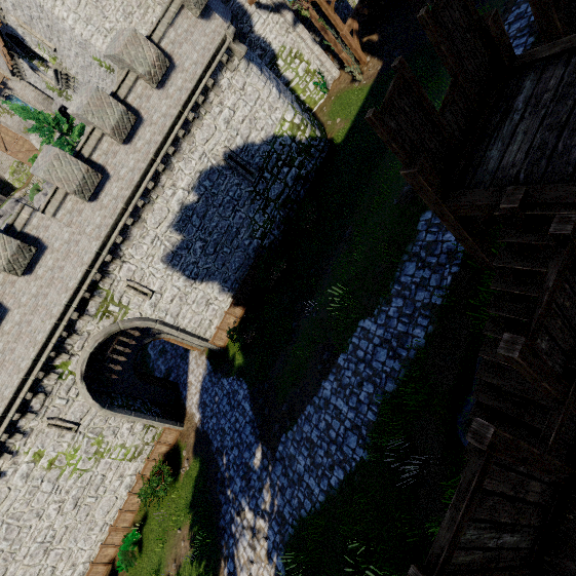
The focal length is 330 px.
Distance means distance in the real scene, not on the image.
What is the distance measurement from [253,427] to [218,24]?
19.2 metres

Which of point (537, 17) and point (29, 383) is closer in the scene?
point (537, 17)

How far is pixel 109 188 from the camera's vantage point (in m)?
14.6

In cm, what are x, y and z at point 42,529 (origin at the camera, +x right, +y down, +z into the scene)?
(-1217, 1196, 1613)

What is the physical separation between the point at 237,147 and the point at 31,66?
25.0 meters

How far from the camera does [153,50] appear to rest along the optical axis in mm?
14060

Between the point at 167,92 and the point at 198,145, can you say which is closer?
the point at 167,92

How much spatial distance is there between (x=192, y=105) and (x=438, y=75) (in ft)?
38.7

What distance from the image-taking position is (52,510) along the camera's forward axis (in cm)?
1622

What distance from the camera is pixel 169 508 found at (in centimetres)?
1654

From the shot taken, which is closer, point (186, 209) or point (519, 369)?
point (519, 369)

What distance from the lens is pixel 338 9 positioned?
24.2m

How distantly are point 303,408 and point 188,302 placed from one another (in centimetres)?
896

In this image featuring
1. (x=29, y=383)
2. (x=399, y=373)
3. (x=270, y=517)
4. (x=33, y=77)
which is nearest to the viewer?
(x=399, y=373)

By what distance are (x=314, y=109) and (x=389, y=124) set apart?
2320cm

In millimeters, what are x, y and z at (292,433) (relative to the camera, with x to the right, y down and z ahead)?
(151, 5585, 12636)

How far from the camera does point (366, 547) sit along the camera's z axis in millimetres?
8928

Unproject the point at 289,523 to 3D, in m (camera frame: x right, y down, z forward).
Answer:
(0.03, 8.03, 11.29)

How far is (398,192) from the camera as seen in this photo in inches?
476

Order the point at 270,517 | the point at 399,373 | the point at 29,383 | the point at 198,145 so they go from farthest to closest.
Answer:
1. the point at 198,145
2. the point at 29,383
3. the point at 270,517
4. the point at 399,373

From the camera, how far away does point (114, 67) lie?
21172 millimetres

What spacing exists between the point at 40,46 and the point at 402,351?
32.2 meters

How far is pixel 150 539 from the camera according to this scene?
54.5 feet
